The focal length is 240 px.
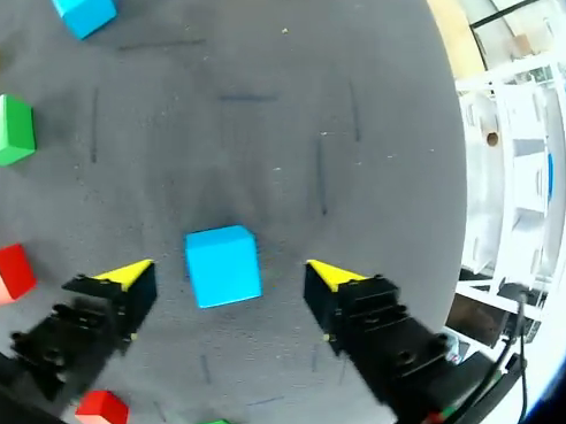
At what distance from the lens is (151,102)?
0.339 ft

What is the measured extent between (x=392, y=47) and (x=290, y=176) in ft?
0.485

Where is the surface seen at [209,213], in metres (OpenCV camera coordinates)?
(-0.038, 0.001, 0.123)

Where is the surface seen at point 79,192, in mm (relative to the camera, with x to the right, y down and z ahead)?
(-106, -7, 96)

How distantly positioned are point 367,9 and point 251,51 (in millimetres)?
122

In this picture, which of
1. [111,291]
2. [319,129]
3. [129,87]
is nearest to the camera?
[111,291]

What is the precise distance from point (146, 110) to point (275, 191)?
8.2cm

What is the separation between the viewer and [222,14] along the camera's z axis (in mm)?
108

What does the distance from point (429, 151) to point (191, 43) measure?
19.8 cm

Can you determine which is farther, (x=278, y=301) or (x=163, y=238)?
(x=278, y=301)

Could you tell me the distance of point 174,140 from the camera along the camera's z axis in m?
0.111

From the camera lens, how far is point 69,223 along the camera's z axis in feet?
0.312

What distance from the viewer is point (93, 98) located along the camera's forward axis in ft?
0.296

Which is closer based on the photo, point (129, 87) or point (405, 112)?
point (129, 87)

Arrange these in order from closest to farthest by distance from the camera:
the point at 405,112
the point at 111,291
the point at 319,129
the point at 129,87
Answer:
the point at 111,291, the point at 129,87, the point at 319,129, the point at 405,112

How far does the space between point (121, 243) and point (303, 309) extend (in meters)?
0.117

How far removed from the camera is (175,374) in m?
0.128

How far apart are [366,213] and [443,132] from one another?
124 mm

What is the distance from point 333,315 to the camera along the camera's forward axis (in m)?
0.079

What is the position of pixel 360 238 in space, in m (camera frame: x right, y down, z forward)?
(0.053, 0.019, 0.159)

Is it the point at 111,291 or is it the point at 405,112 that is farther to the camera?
the point at 405,112

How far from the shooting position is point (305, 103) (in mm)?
133

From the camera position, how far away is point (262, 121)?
0.413ft
